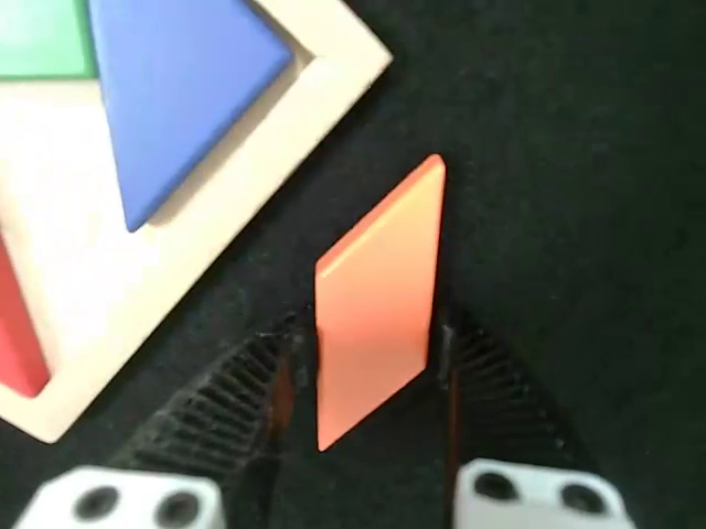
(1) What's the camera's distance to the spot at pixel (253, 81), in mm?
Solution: Approximately 92 millimeters.
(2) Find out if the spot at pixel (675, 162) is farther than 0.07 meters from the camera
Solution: yes
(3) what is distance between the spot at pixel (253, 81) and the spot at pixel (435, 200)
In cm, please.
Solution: I get 4.1 centimeters.
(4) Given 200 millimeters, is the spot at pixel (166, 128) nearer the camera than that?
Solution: yes
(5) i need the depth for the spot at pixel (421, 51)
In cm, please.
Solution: I'd say 9.4 centimeters.
